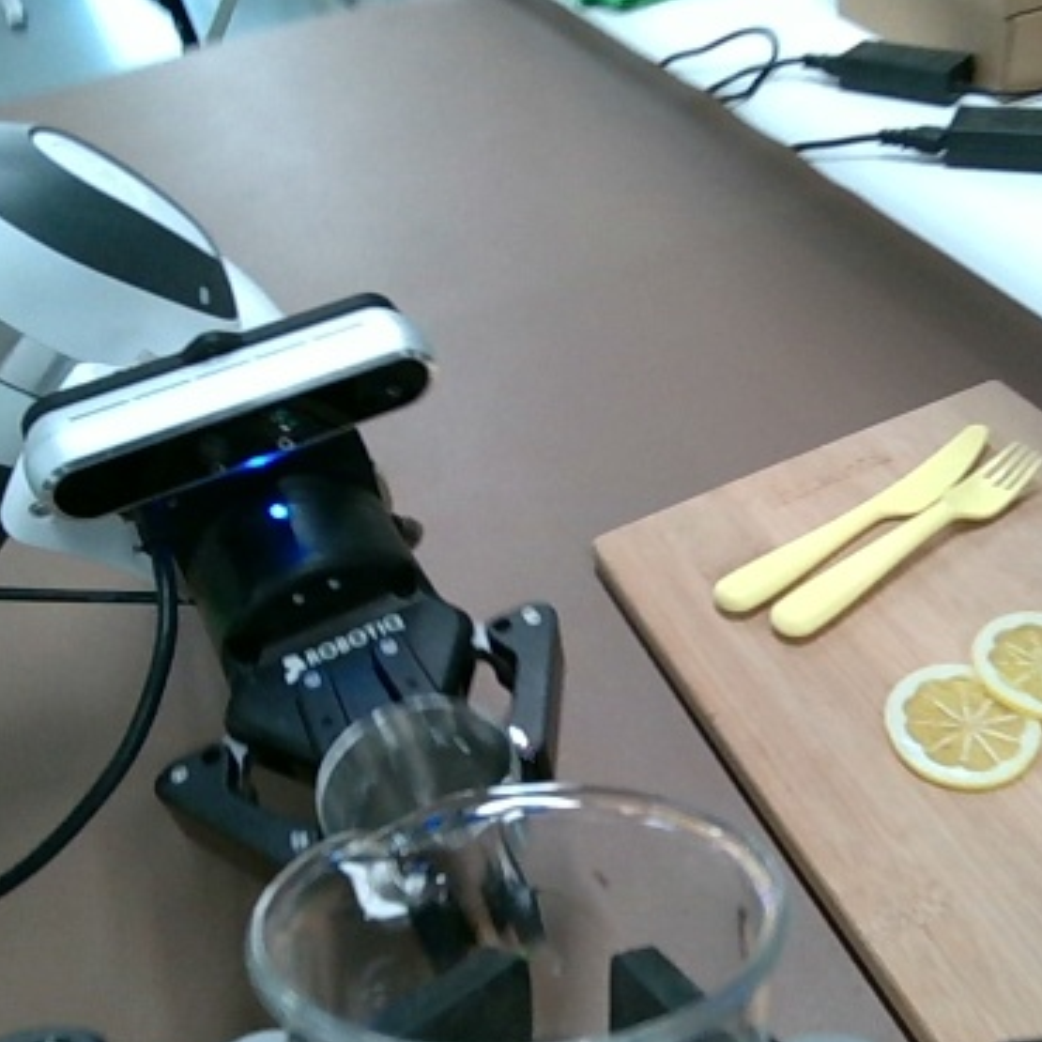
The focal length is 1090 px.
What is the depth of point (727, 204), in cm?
79.7
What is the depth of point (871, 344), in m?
0.644
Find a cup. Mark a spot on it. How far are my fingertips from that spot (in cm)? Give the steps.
Where the fingertips would meet: at (583, 981), depth ≈ 16.4 cm
Cup: at (513, 981), depth ≈ 14.2 cm
Ahead = object depth - fingertip depth = 14.2 - 16.4 = -2.2 cm
Right of the fingertips ≈ -0.8 cm
Down from the fingertips ≈ -0.8 cm
Total distance = sqrt(ahead^2 + right^2 + down^2) = sqrt((-2.2)^2 + (-0.8)^2 + (-0.8)^2) = 2.5 cm
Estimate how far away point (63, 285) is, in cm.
31.6
